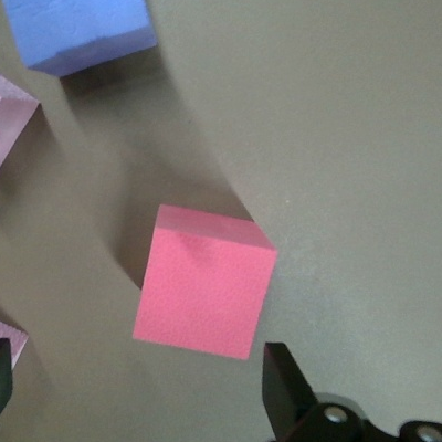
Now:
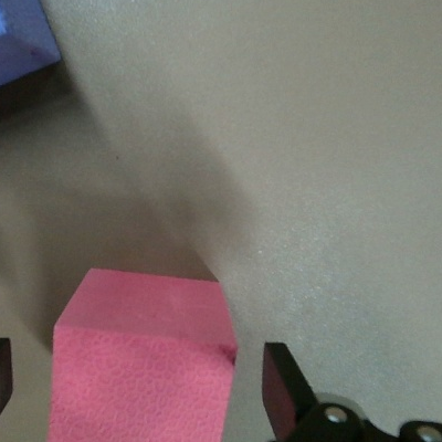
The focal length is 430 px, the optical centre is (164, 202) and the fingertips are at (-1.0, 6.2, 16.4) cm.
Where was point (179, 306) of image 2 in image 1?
[232, 229]
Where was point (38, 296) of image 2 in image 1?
[117, 223]
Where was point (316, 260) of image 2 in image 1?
[328, 211]
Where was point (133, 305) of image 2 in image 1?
[200, 225]
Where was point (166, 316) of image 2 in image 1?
[225, 233]
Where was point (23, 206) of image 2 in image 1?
[114, 153]
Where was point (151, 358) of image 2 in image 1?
[217, 255]
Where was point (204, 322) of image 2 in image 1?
[252, 238]
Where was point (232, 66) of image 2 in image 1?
[280, 61]
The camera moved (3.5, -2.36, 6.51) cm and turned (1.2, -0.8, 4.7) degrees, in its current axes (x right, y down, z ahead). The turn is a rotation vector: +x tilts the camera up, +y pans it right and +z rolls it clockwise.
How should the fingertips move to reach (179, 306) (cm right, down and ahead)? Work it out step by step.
Same point in image 1: (232, 229)
Lens distortion: small
Without the rotation = (232, 229) rotated by (-1.2, 0.8, -4.7) degrees = (241, 232)
Shift in y = 232 - 306 = -74 px
Pixels from centre = 232 - 202 = 30 px
Depth = (focal length · move down - pixels from centre · move ahead) / shift = (430 · (-2.36) - 30 · 6.51) / (-74) = (-1014.8 - 195.3) / (-74) = -1210.1 / (-74) = 16.4 cm
Right of the camera = (x - centre x) · depth / focal length = (179 - 164) · 16.4 / 430 = 0.6 cm
Down from the camera = (y - centre y) · depth / focal length = (306 - 202) · 16.4 / 430 = 4.0 cm
From the fingertips = (right, down, depth) - fingertips = (0.6, 4.0, 16.4) - (-1.0, 6.2, 16.4) = (1.6, -2.2, 0.0) cm
Between the fingers? no
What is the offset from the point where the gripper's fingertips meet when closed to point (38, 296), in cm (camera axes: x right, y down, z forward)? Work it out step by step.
Same point in image 1: (117, 223)
Lens distortion: small
Without the rotation = (117, 223) rotated by (-1.2, 0.8, -4.7) degrees = (125, 236)
Shift in x = 125 - 38 = 87 px
Pixels from centre = 125 - 164 = -39 px
Depth = (focal length · move right - pixels from centre · move ahead) / shift = (430 · 3.5 - (-39) · 6.51) / 87 = (1505 - (-253.89)) / 87 = 1758.89 / 87 = 20.2 cm
Right of the camera = (x - centre x) · depth / focal length = (38 - 164) · 20.2 / 430 = -5.9 cm
Down from the camera = (y - centre y) · depth / focal length = (296 - 202) · 20.2 / 430 = 4.4 cm
From the fingertips = (right, down, depth) - fingertips = (-5.9, 4.4, 20.2) - (-1.0, 6.2, 16.4) = (-4.9, -1.8, 3.8) cm
Between the fingers? no
